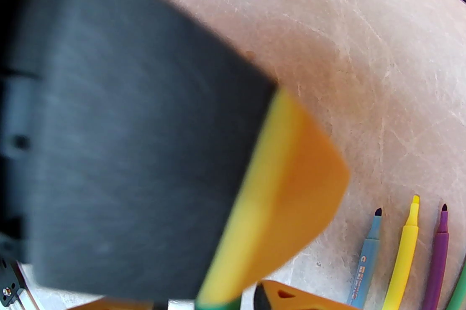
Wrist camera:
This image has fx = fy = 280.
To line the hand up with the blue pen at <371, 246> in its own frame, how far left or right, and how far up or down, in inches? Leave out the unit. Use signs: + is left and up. (-5.0, -2.6)
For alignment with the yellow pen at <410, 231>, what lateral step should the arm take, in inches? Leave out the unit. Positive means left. -6.5
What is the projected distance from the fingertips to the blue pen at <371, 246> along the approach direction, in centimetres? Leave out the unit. 6.3
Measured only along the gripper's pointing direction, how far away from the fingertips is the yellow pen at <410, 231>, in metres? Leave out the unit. 0.061
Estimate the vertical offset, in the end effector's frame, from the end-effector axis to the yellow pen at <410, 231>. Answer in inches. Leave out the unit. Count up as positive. -2.2
